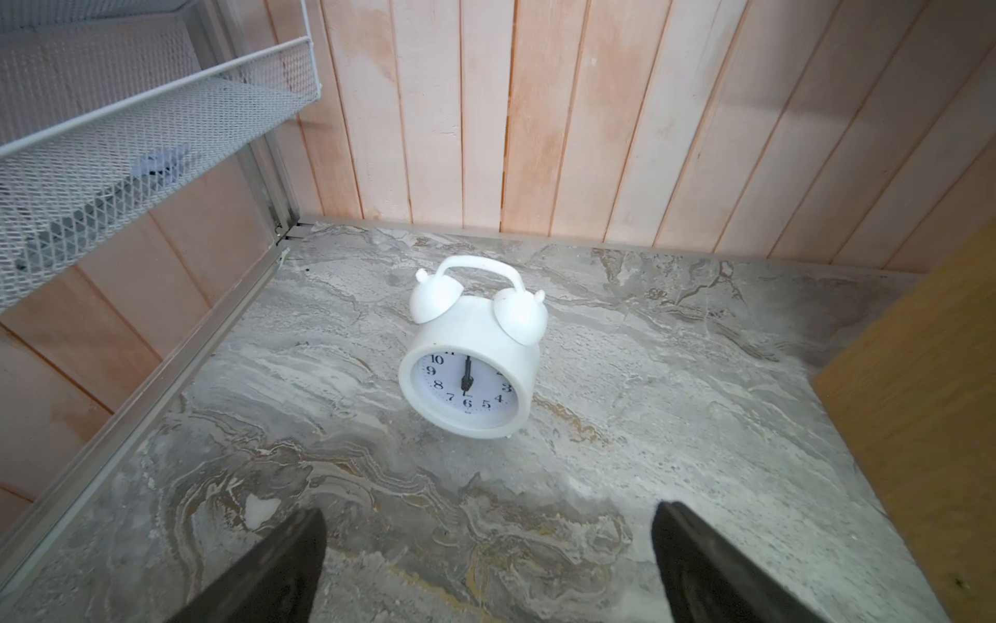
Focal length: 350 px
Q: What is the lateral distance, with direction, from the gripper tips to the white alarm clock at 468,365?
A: Left: 1.3 cm.
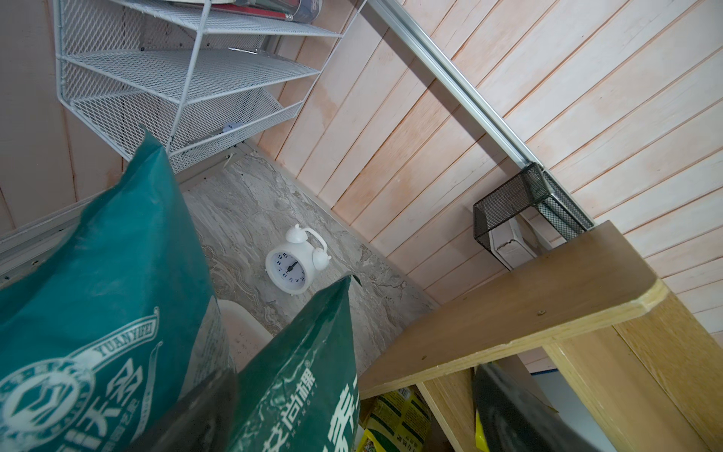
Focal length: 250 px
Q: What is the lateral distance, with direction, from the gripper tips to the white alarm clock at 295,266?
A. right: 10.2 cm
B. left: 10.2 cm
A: B. left: 10.2 cm
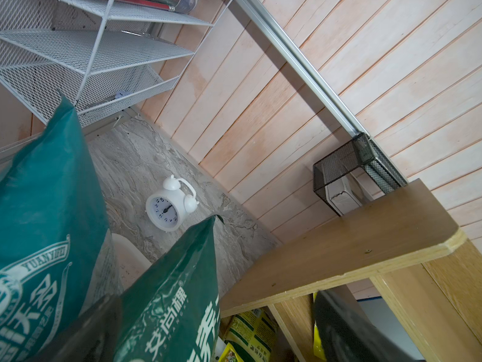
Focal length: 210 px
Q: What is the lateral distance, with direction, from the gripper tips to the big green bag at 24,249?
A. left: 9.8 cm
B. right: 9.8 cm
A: A. left: 9.8 cm
